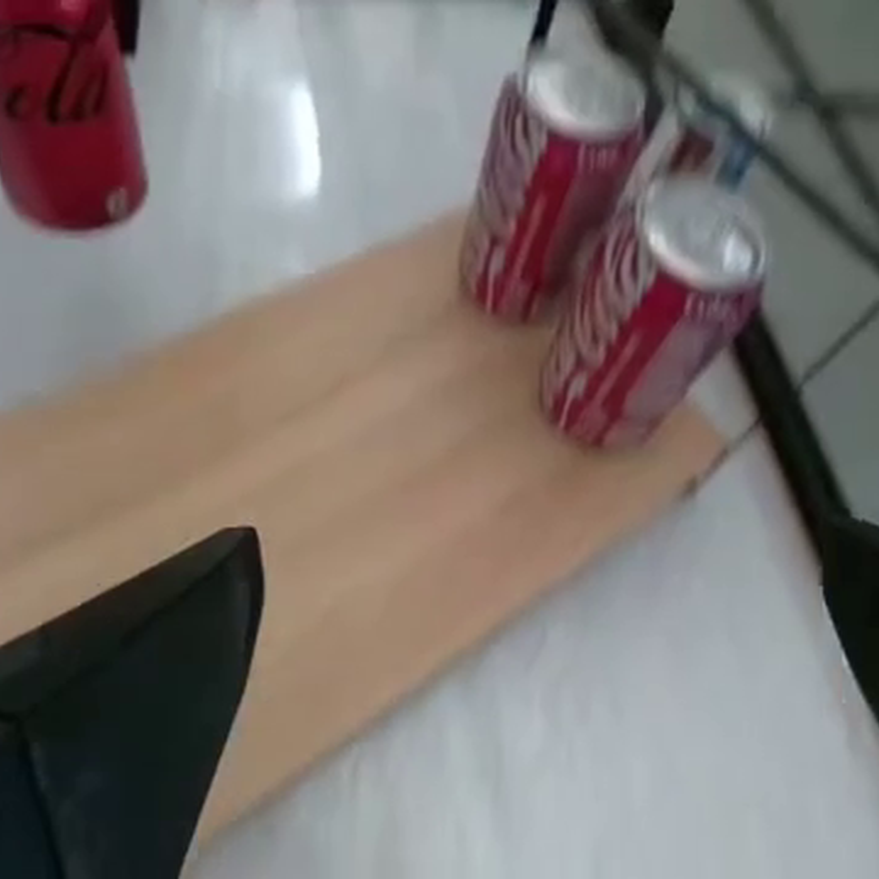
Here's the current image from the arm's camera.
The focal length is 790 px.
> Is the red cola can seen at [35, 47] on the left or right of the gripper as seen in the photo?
Left.
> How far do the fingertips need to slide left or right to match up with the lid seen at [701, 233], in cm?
Right: 8.0 cm.
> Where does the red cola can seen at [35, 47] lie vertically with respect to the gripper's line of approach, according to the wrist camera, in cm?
Up: 9.0 cm.
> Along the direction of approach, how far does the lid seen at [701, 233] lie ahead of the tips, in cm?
Roughly 21.4 cm.
